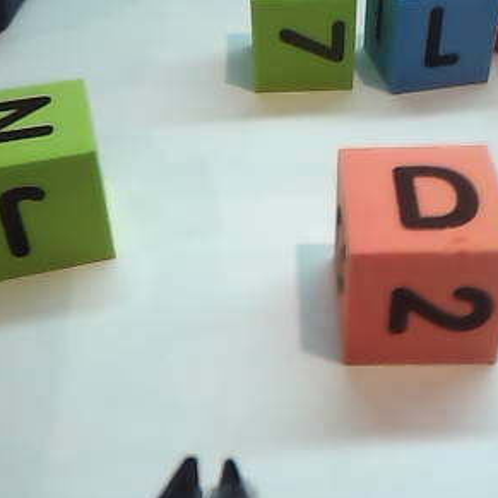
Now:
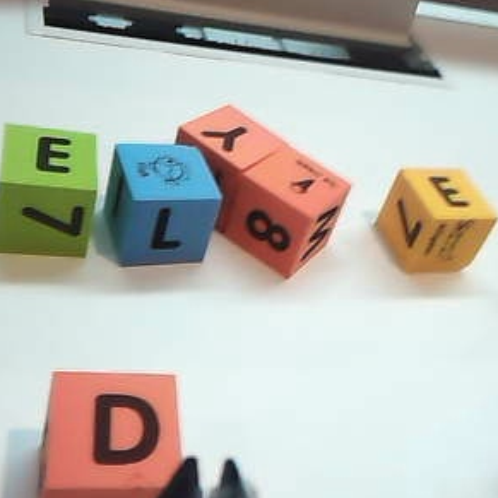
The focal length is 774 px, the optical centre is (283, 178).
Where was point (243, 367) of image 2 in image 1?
out of view
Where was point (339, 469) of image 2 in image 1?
out of view
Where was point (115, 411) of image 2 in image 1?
[419, 181]
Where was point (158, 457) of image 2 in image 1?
[482, 221]
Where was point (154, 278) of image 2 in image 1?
[433, 102]
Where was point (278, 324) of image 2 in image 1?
out of view
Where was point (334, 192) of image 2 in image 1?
out of view
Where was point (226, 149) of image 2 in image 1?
out of view
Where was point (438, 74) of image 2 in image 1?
out of view
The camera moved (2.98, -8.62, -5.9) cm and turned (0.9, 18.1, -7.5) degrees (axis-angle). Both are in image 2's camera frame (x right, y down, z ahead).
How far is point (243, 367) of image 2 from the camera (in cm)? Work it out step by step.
Same point in image 1: out of view, so can't triangulate
Estimated depth ≈ 40.6 cm
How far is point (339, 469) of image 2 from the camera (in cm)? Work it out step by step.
Same point in image 1: out of view, so can't triangulate
Estimated depth ≈ 37.2 cm
